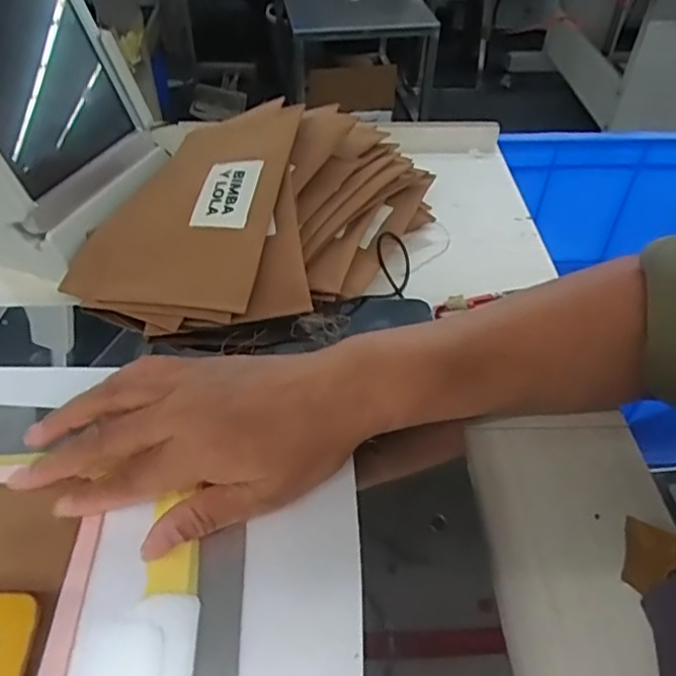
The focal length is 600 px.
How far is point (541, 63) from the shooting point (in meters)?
2.606

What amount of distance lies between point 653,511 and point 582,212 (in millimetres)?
572

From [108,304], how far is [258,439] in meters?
0.183

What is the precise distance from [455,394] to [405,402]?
29mm

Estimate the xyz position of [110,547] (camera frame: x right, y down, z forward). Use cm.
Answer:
(-11.2, 10.4, 29.8)

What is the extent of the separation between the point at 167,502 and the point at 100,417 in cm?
5.5

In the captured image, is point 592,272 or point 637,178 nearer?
point 592,272

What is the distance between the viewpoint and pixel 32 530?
11.92 inches

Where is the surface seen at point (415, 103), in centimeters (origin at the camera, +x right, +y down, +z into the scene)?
(29.8, -90.1, 231.5)

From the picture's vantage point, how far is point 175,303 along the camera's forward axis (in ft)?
1.297

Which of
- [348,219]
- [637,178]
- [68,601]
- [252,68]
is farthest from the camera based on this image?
[252,68]

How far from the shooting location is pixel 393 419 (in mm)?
320

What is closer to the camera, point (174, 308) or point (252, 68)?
point (174, 308)

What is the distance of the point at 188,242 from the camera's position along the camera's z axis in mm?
414

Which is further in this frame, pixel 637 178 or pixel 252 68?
pixel 252 68

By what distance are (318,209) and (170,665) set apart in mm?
311

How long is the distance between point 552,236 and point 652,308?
0.549m

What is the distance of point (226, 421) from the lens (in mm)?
287

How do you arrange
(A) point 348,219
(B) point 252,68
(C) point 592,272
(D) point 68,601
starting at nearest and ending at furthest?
(D) point 68,601 < (C) point 592,272 < (A) point 348,219 < (B) point 252,68

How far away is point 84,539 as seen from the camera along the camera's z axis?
29.9cm

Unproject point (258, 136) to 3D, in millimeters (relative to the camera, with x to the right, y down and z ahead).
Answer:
(-61, -155, 461)

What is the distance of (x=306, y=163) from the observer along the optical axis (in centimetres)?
45.5

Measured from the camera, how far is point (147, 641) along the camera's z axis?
27.0 cm
